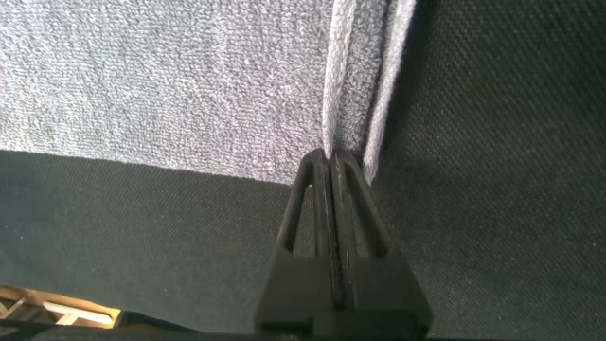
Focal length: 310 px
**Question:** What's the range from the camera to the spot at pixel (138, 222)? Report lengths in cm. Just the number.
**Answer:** 20.2

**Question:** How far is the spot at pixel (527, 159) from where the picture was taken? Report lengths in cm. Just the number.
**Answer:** 11.5

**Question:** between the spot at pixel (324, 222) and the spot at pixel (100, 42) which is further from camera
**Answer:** spot at pixel (100, 42)

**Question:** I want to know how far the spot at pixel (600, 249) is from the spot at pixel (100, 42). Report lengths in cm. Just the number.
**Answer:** 22.8

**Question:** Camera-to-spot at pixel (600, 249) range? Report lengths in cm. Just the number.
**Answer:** 12.4

